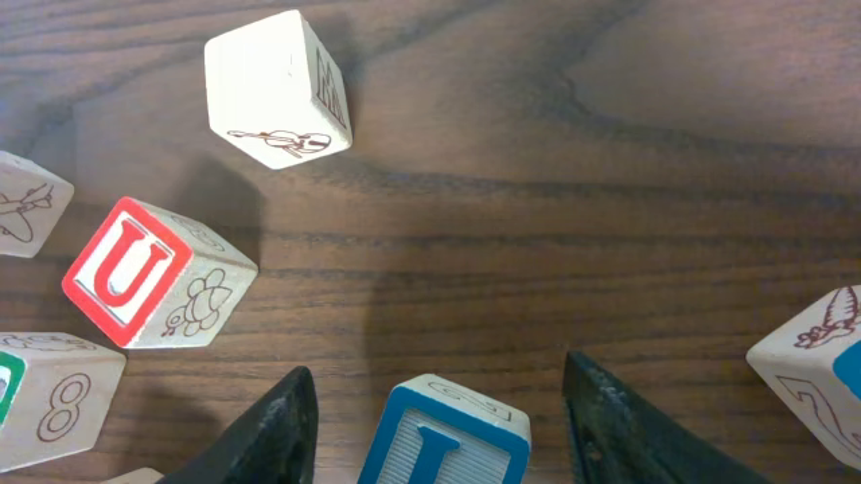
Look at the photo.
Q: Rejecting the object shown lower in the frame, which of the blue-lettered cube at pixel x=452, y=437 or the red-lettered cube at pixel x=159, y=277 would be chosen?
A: the red-lettered cube
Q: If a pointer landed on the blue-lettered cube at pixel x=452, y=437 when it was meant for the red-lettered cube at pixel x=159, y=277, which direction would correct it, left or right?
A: left
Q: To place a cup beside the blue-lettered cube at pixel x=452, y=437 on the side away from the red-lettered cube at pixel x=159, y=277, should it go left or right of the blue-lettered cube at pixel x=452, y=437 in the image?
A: right
